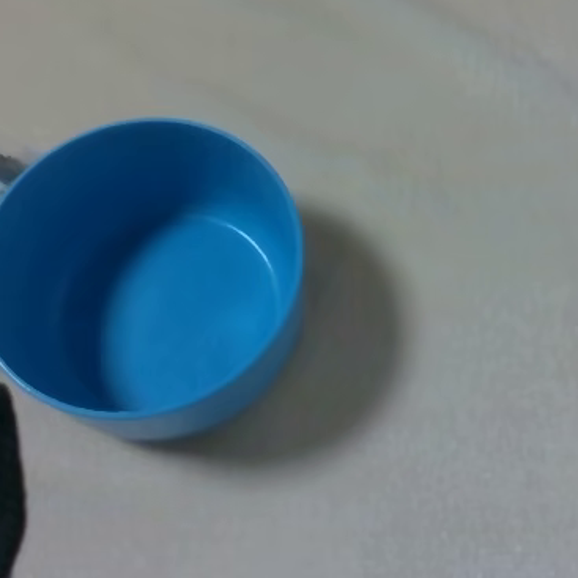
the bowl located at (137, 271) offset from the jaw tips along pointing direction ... 0.25 metres
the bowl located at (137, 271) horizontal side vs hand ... left
